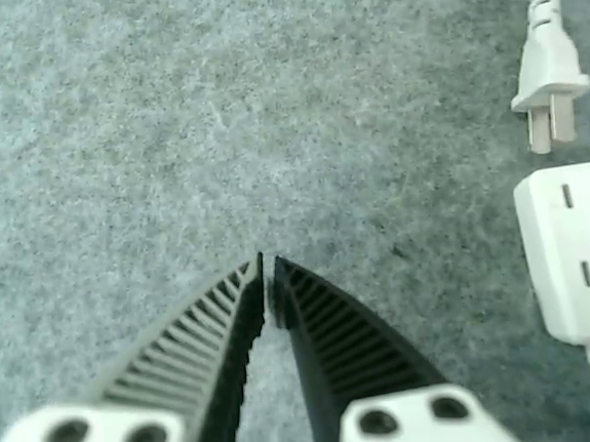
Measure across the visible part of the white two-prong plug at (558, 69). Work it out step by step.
Actual size: about 2.0 cm
Endpoints: (521, 63), (586, 74)
Size in pixels = sqrt((586 - 521)^2 + (74 - 63)^2) = 66 px
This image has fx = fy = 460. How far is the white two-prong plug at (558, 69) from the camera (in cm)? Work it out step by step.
Distance = focal length * actual size / size in pixels = 460 * 2.0 / 66 = 13.9 cm
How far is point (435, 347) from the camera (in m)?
0.15
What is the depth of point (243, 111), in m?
0.17
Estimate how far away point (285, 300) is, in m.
0.12
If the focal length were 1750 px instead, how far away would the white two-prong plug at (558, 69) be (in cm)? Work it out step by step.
Distance = focal length * actual size / size in pixels = 1750 * 2.0 / 66 = 53.0 cm
